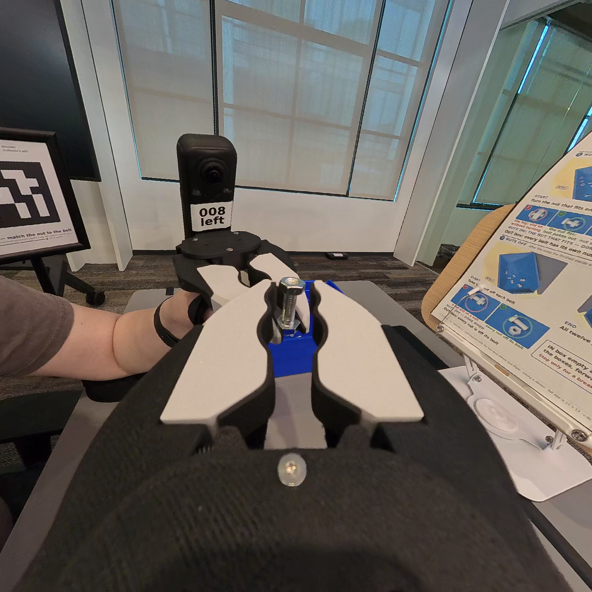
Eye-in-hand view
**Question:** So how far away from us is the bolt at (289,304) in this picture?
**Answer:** Around 14.5cm

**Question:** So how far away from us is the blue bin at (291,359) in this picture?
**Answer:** Around 44.7cm

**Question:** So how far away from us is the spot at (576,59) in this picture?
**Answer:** Around 314.8cm

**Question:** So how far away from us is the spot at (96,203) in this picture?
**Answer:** Around 214.8cm

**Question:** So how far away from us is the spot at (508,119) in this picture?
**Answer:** Around 328.0cm

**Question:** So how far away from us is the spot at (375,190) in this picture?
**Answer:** Around 319.7cm

